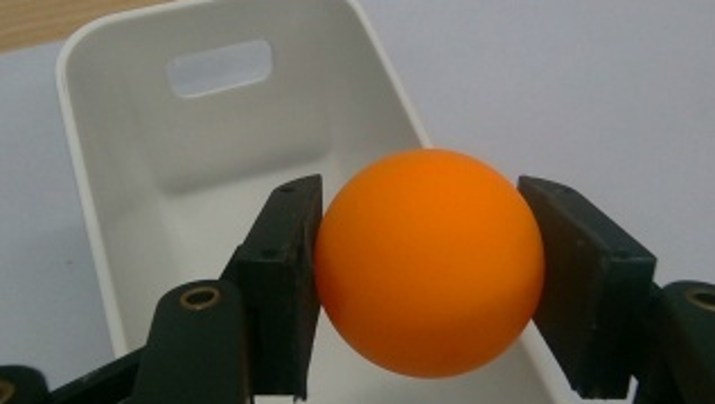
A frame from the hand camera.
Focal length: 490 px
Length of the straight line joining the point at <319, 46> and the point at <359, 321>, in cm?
14.0 cm
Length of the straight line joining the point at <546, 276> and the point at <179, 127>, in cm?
16.7 cm
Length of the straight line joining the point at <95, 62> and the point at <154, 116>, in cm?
3.6 cm
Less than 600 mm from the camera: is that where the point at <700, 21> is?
Yep
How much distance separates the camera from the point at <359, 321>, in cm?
8.1 cm
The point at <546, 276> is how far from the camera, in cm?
8.8 cm
